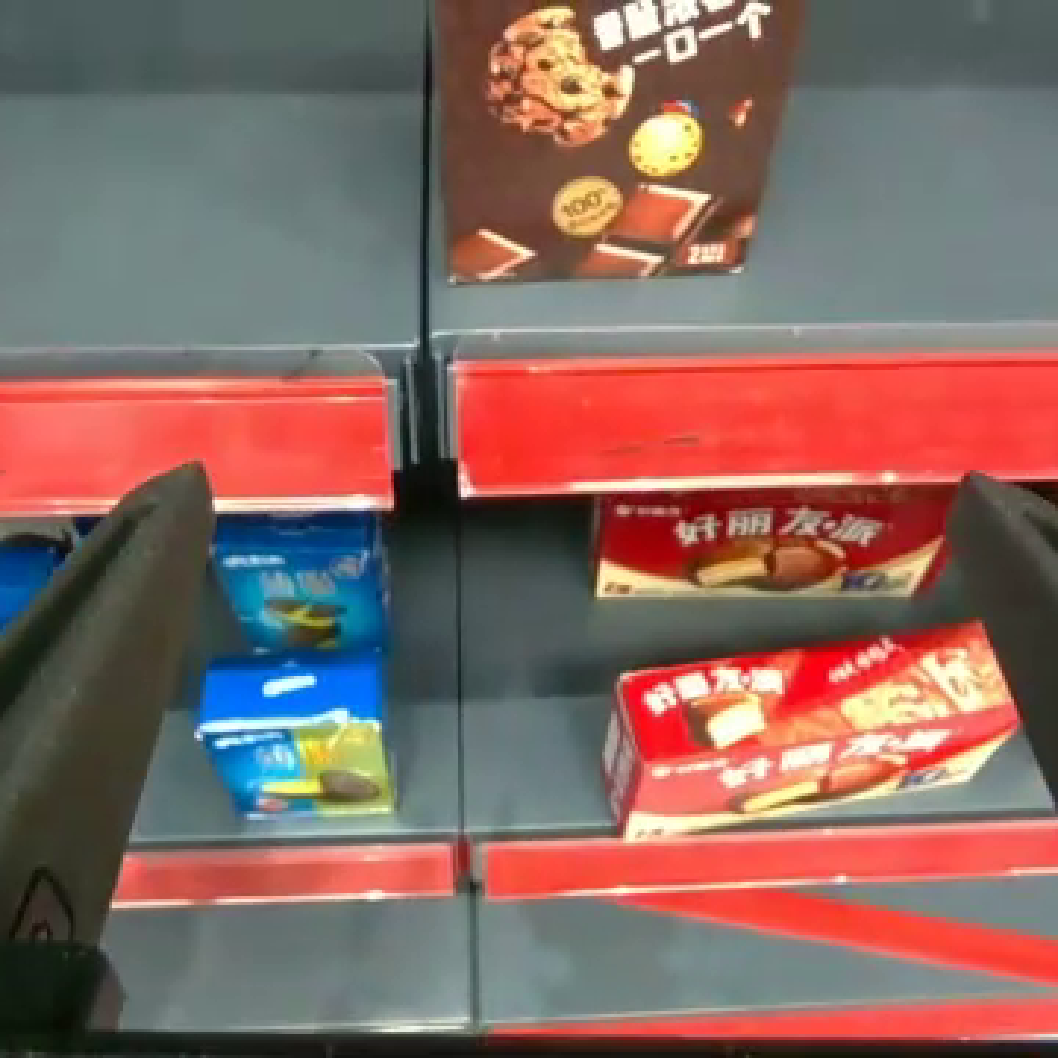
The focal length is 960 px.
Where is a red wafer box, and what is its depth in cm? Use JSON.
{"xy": [780, 733], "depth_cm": 54.5}
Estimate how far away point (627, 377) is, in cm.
29.5
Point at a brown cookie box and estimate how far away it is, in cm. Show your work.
Pixel: (586, 201)
Endpoints: (445, 141), (771, 141)
Span in the image = 771 - 445 = 326 px
True span ~ 9.5 cm
Depth = focal length * true span / span in the image = 960 * 9.5 / 326 = 28.0 cm
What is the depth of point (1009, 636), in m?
0.111
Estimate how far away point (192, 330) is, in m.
0.282
